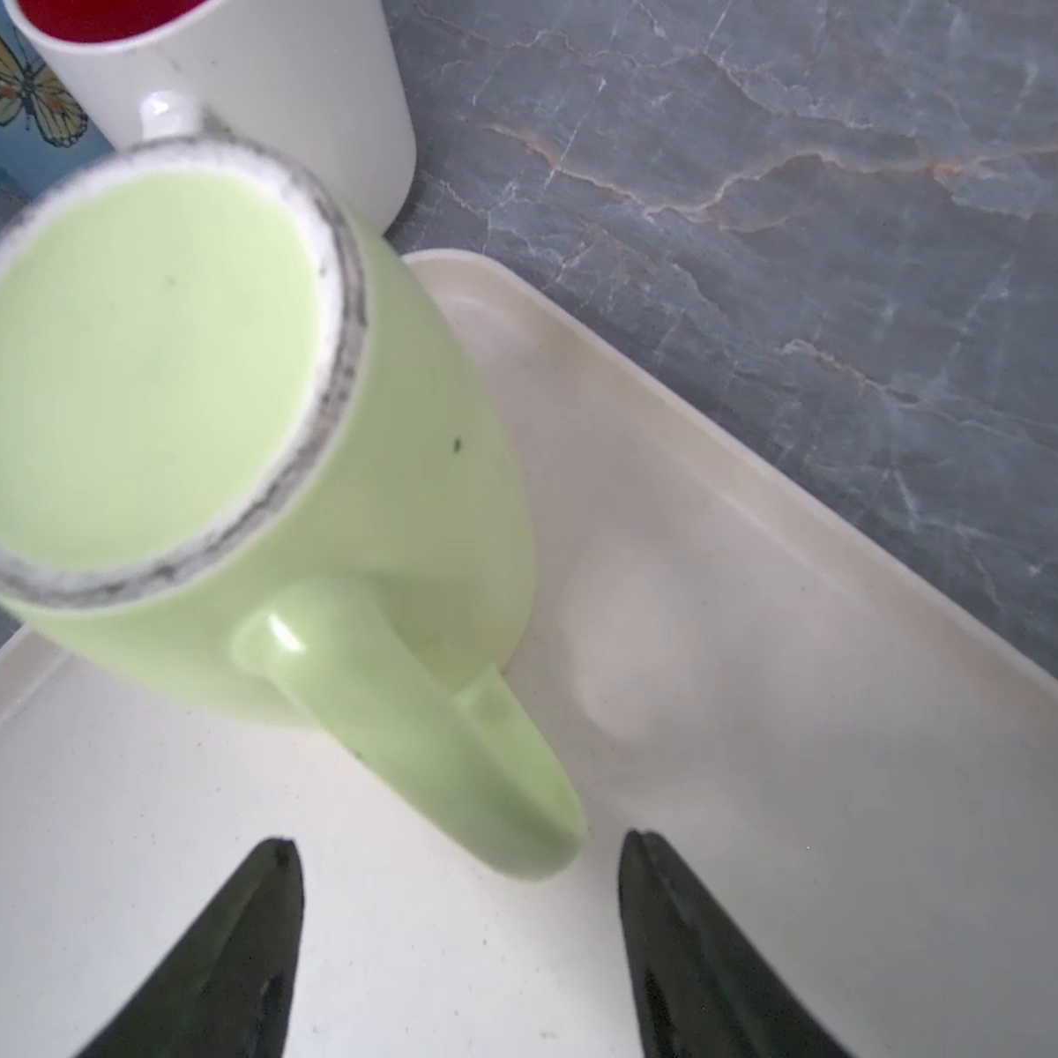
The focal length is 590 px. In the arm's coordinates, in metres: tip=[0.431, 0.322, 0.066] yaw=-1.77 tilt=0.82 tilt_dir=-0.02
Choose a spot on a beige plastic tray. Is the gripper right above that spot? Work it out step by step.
Beige plastic tray: pixel (989, 887)
Going straight down, the gripper lands at: (500, 825)
Gap right in the image ≈ 0.101 m
Gap up in the image ≈ -0.008 m
Image right, in the arm's axes = (cos(yaw), sin(yaw)) = (cos(-1.77), sin(-1.77)) = (-0.198, -0.980)
Image up, in the arm's axes = (-sin(yaw), cos(yaw)) = (0.980, -0.198)
Move = gap right × image right + gap up × image up = 0.101 × (-0.198, -0.980) + (-0.008) × (0.980, -0.198) = (-0.028, -0.097) m
Target = tip + move = (0.431, 0.322) + (-0.028, -0.097) = (0.403, 0.225) m
Distance to move = √((-0.028)² + (-0.097)²) = 0.101 m
Lined up (within 0.02 m)? 0.101 ≥ 0.02, so no
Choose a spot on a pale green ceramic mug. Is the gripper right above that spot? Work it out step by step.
Pale green ceramic mug: pixel (219, 479)
Going straight down, the gripper lands at: (500, 825)
Gap right in the image ≈ -0.015 m
Gap up in the image ≈ 0.041 m
Image right, in the arm's axes = (cos(yaw), sin(yaw)) = (cos(-1.77), sin(-1.77)) = (-0.198, -0.980)
Image up, in the arm's axes = (-sin(yaw), cos(yaw)) = (0.980, -0.198)
Move = gap right × image right + gap up × image up = -0.015 × (-0.198, -0.980) + 0.041 × (0.980, -0.198) = (0.043, 0.007) m
Target = tip + move = (0.431, 0.322) + (0.043, 0.007) = (0.474, 0.329) m
Distance to move = √(0.043² + 0.007²) = 0.044 m
Lined up (within 0.02 m)? 0.044 ≥ 0.02, so no
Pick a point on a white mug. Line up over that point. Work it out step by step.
White mug: pixel (284, 68)
Going straight down, the gripper lands at: (500, 825)
Gap right in the image ≈ -0.040 m
Gap up in the image ≈ 0.155 m
Image right, in the arm's axes = (cos(yaw), sin(yaw)) = (cos(-1.77), sin(-1.77)) = (-0.198, -0.980)
Image up, in the arm's axes = (-sin(yaw), cos(yaw)) = (0.980, -0.198)
Move = gap right × image right + gap up × image up = -0.040 × (-0.198, -0.980) + 0.155 × (0.980, -0.198) = (0.160, 0.009) m
Target = tip + move = (0.431, 0.322) + (0.160, 0.009) = (0.591, 0.331) m
Distance to move = √(0.160² + 0.009²) = 0.160 m
Lined up before moving (within 0.02 m)? 0.160 ≥ 0.02, so no
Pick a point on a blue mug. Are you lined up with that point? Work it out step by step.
Blue mug: pixel (13, 130)
Going straight down, the gripper lands at: (500, 825)
Gap right in the image ≈ -0.157 m
Gap up in the image ≈ 0.200 m
Image right, in the arm's axes = (cos(yaw), sin(yaw)) = (cos(-1.77), sin(-1.77)) = (-0.198, -0.980)
Image up, in the arm's axes = (-sin(yaw), cos(yaw)) = (0.980, -0.198)
Move = gap right × image right + gap up × image up = -0.157 × (-0.198, -0.980) + 0.200 × (0.980, -0.198) = (0.227, 0.114) m
Target = tip + move = (0.431, 0.322) + (0.227, 0.114) = (0.658, 0.436) m
Distance to move = √(0.227² + 0.114²) = 0.254 m
Lined up (within 0.02 m)? 0.254 ≥ 0.02, so no
